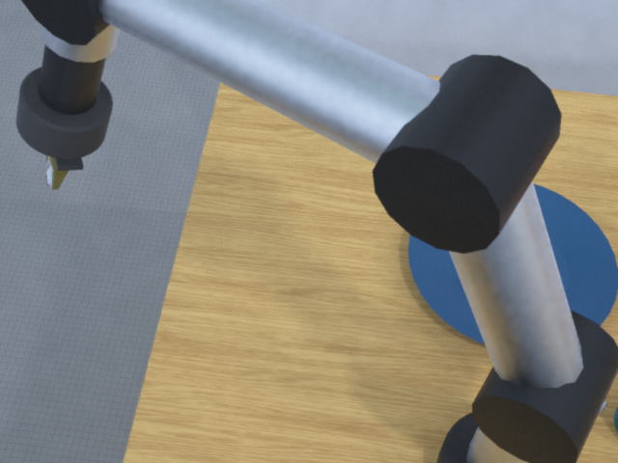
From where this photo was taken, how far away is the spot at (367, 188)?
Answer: approx. 38.9 inches
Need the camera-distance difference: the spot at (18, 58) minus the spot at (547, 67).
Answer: approx. 28.8 inches
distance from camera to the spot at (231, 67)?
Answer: approx. 22.2 inches
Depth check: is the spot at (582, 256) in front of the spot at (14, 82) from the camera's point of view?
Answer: yes
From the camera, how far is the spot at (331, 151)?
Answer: approx. 40.1 inches
